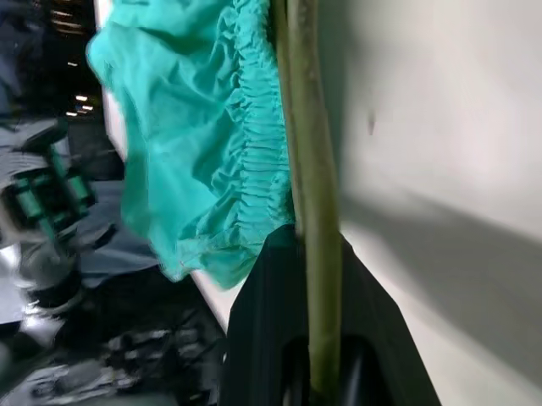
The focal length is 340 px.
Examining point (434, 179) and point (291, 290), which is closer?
point (291, 290)

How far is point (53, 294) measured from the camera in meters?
0.341

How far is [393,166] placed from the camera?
0.096m

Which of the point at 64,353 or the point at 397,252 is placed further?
the point at 64,353

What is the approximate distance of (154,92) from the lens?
14.0 centimetres

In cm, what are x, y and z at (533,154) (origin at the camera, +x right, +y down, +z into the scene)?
(5.6, -1.0, 6.9)

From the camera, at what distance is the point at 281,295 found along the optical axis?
64 millimetres

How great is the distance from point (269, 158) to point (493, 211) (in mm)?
61

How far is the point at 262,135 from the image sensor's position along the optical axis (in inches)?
4.13

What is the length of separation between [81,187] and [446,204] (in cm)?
25.7

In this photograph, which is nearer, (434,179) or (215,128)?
(434,179)

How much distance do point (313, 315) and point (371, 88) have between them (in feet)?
0.223

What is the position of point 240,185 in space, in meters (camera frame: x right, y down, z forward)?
(-0.009, -0.006, 0.112)

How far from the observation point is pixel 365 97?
0.099 meters

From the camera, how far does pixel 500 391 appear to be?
8.3 centimetres

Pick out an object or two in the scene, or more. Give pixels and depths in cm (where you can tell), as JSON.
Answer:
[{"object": "wire hanger", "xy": [308, 153]}, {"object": "shorts", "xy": [195, 144], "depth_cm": 12.9}]

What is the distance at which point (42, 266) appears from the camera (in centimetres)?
30.8

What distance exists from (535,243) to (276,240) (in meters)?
0.057
